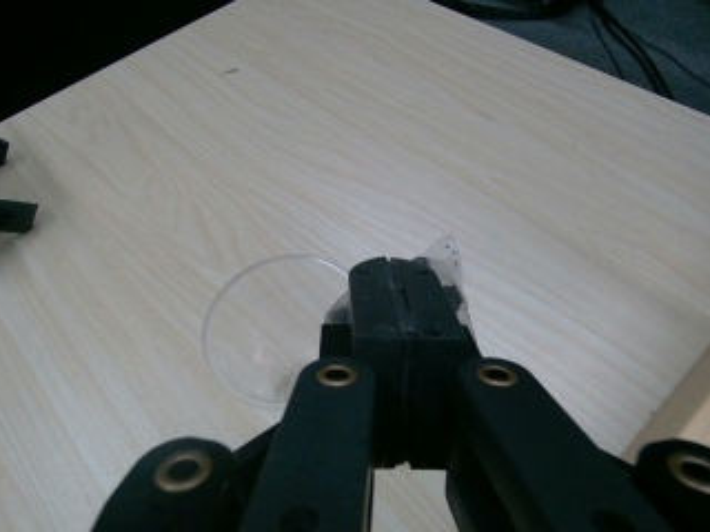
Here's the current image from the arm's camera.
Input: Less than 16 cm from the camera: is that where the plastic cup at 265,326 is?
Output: Nope.
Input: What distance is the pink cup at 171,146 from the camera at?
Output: Not in the image.
